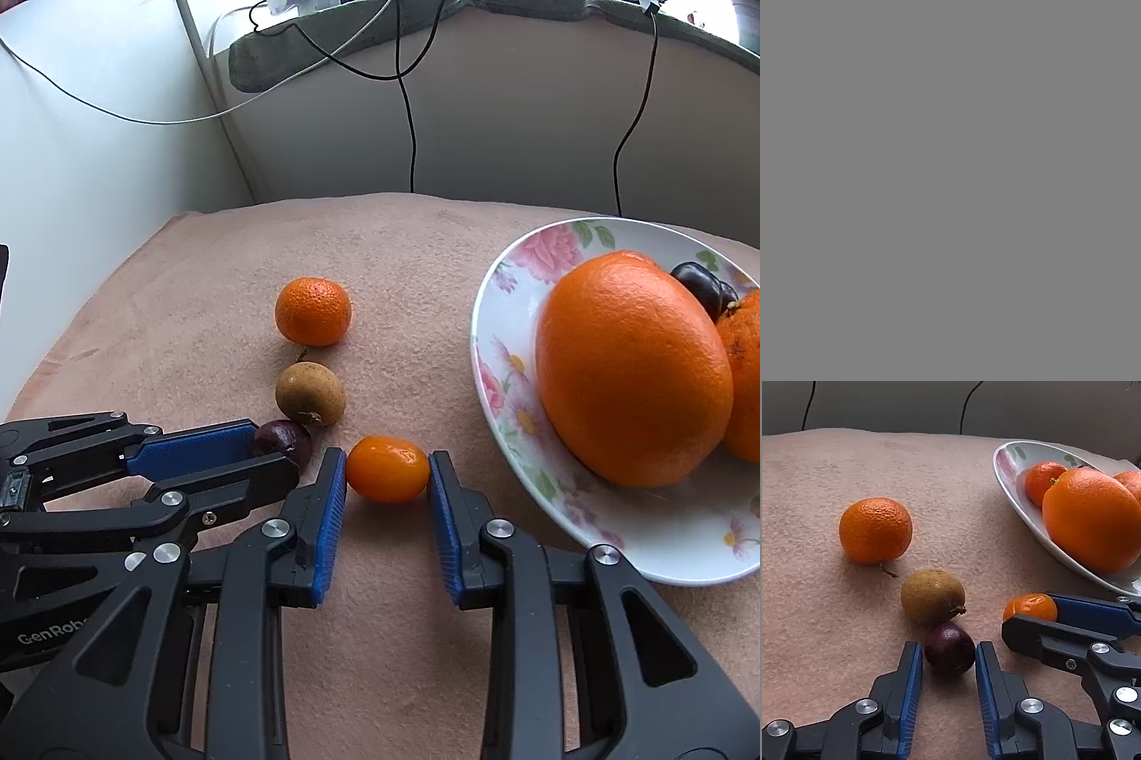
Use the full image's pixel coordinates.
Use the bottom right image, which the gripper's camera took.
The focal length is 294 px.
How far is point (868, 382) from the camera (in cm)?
31.8
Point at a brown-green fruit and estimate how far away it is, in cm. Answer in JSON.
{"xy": [932, 595], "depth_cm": 12.6}
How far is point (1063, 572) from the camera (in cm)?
19.4
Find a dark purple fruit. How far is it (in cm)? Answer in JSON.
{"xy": [949, 648], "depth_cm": 11.7}
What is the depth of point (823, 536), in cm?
15.4
